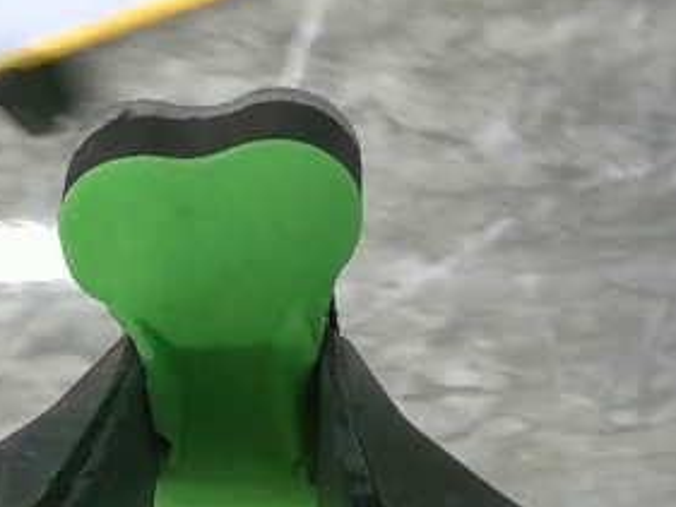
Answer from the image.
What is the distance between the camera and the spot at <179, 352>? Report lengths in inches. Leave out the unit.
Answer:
4.9
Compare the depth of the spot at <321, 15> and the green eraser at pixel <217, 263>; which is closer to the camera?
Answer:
green eraser at pixel <217, 263>
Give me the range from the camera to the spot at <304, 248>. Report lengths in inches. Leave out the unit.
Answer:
4.5
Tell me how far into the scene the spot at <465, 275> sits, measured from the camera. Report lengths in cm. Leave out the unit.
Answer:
32.7
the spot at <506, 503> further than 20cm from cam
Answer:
No
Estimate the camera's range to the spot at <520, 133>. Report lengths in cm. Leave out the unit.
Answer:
31.0
